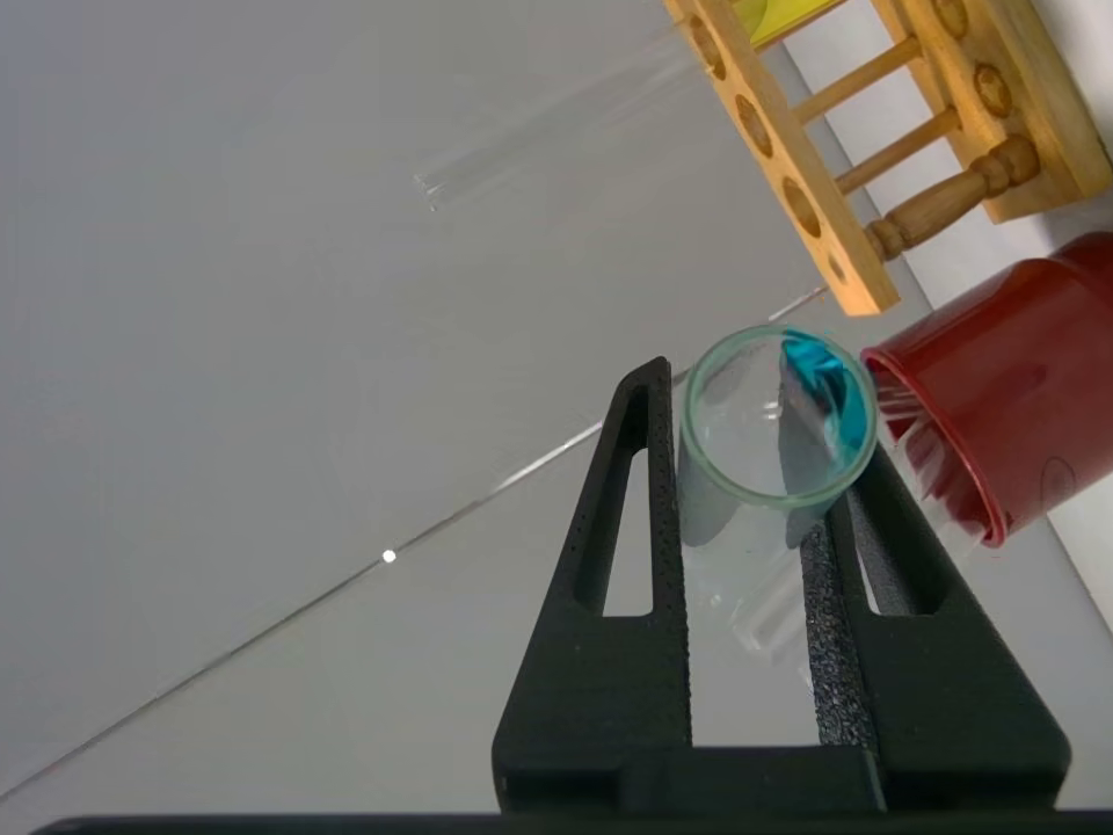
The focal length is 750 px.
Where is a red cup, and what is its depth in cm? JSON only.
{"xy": [1039, 380], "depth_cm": 23.1}
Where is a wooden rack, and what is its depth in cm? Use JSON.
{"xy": [972, 44], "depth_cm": 24.3}
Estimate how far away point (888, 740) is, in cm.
6.7
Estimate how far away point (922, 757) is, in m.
0.066
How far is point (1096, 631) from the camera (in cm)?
49.9
